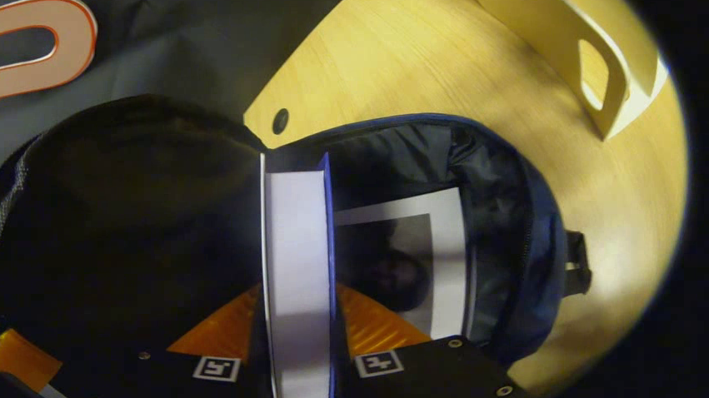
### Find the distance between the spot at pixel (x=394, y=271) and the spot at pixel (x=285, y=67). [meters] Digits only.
0.485

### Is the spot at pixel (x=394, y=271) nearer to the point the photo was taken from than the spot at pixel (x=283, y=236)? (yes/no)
no

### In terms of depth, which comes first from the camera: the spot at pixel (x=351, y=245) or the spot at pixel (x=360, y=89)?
spot at pixel (x=351, y=245)

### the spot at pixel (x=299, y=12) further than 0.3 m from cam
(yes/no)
yes

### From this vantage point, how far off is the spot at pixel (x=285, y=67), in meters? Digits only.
0.482

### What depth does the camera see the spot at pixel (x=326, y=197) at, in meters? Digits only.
0.134

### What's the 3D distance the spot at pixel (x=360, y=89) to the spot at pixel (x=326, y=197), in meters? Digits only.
0.276

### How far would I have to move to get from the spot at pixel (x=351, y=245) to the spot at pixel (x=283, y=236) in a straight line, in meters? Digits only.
0.158

